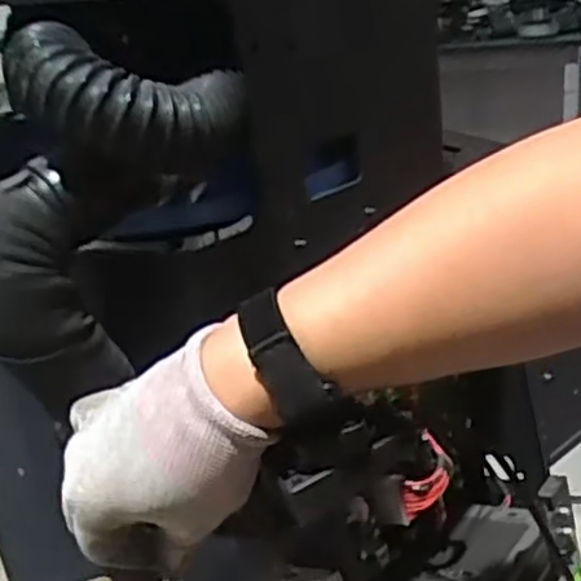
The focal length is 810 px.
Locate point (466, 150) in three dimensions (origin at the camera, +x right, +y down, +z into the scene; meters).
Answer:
(0.446, -0.350, 2.066)

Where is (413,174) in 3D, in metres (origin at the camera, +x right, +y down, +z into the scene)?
(0.095, -0.088, 0.628)

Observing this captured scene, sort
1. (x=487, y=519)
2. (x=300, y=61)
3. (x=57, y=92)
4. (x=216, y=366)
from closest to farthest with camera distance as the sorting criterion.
1. (x=216, y=366)
2. (x=57, y=92)
3. (x=300, y=61)
4. (x=487, y=519)

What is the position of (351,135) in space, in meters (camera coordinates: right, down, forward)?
(0.045, -0.109, 0.592)

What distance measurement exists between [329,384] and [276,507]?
103mm

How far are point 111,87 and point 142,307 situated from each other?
0.151 metres

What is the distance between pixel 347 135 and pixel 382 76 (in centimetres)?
5.5

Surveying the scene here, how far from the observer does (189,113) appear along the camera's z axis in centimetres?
42.6

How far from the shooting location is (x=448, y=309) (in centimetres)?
35.0

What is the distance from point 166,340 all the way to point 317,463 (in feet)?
0.631

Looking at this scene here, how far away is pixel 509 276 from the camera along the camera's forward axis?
0.343 metres

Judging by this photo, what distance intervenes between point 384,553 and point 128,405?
27.0 centimetres

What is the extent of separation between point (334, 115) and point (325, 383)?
272mm

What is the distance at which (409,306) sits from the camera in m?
0.351

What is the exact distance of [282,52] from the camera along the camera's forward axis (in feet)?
1.719

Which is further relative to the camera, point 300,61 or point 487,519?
point 487,519

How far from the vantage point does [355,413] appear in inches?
14.67

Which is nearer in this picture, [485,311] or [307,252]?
[485,311]

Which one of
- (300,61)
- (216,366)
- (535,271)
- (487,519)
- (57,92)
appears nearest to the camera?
(535,271)

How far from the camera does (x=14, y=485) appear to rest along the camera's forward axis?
23.36 inches

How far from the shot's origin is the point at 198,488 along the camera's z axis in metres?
0.372

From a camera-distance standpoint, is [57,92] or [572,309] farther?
[57,92]

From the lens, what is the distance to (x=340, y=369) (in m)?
0.355
